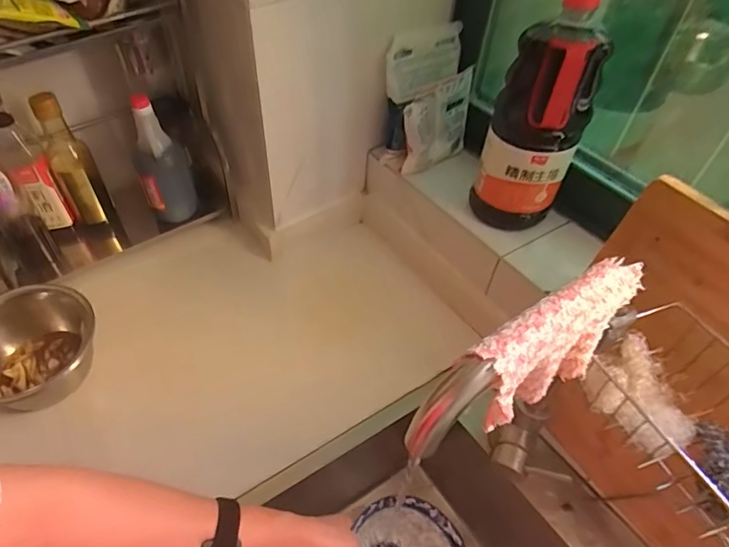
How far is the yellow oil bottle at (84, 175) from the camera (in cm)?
83.1
